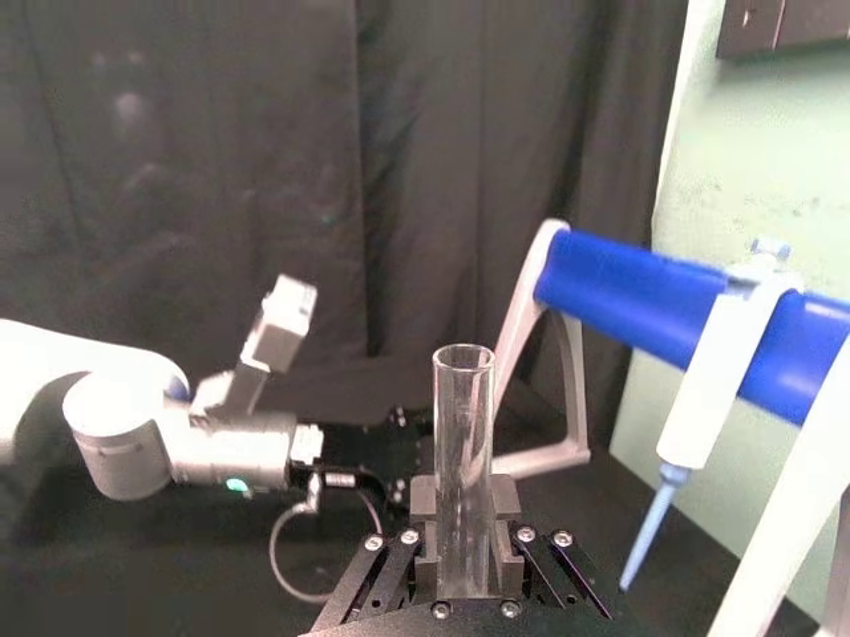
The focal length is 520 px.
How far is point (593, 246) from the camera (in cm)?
43.7
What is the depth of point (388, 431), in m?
0.408
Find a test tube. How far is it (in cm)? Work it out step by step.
Pixel: (456, 498)
Edges: (436, 471), (489, 471)
Size in the image = 489 - 436 = 53 px
Actual size ~ 1.4 cm
Distance from the camera = focal length * actual size / size in the image = 520 * 1.4 / 53 = 13.7 cm
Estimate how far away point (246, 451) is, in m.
0.367
